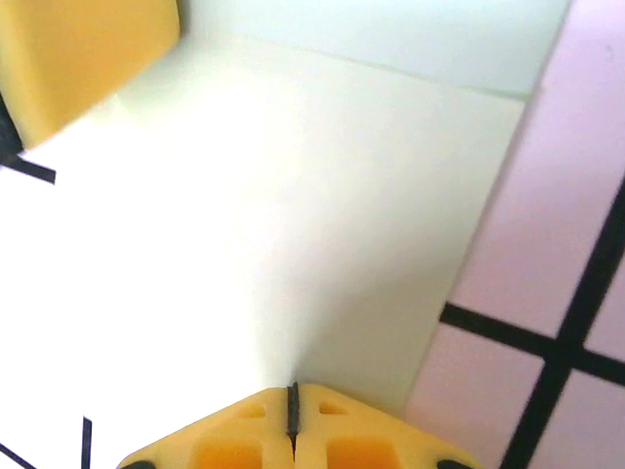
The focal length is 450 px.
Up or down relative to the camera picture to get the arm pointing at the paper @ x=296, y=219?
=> up
